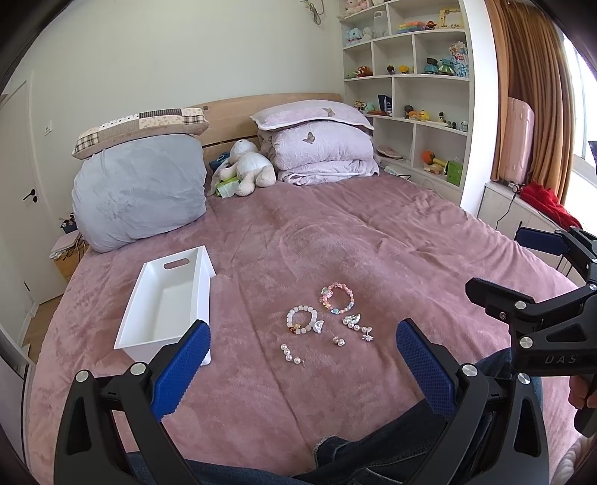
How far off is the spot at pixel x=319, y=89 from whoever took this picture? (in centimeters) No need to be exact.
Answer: ~141 cm
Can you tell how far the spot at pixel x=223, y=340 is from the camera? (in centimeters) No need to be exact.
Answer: ~42 cm
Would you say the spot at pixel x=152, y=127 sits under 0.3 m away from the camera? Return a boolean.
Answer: false
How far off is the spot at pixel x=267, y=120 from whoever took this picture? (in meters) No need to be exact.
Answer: ~0.95 m
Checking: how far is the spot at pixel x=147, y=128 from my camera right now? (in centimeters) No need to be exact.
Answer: ~68 cm
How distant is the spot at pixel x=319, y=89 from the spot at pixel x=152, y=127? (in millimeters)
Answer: ~1284 mm
